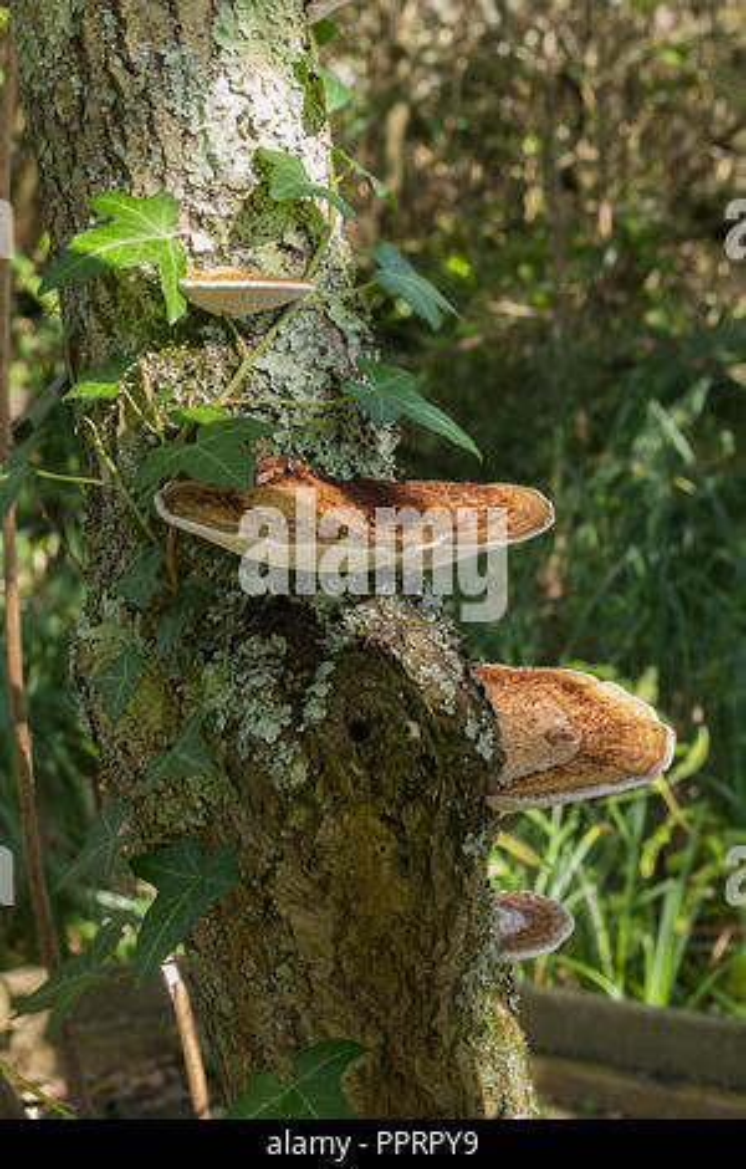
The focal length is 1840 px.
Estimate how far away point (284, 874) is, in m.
0.660
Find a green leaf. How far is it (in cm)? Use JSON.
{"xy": [128, 244], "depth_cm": 66.7}
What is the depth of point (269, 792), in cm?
65.7
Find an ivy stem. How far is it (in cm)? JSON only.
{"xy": [289, 401], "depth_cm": 67.3}
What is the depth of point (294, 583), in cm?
68.8
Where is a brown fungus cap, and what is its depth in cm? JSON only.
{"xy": [356, 511], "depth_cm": 65.8}
